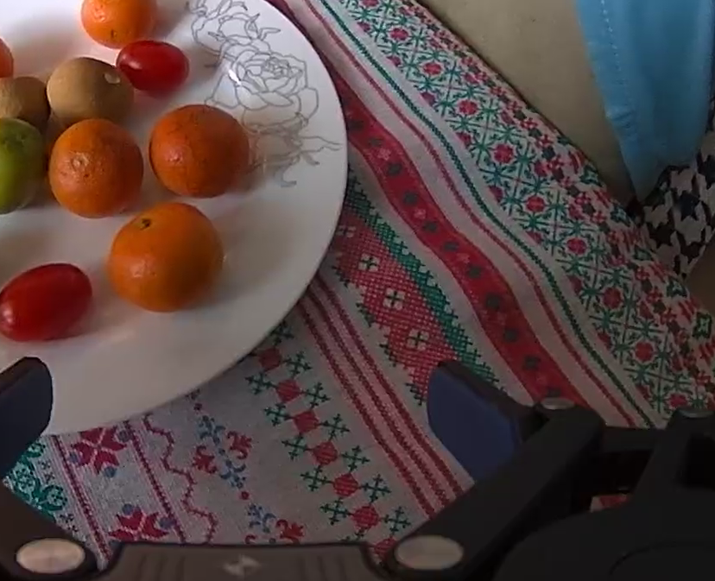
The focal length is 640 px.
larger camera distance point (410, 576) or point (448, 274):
Point (448, 274)
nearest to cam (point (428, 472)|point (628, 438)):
Point (628, 438)
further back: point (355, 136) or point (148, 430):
Point (355, 136)
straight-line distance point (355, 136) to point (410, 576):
18.3 centimetres
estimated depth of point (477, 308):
20.3 centimetres
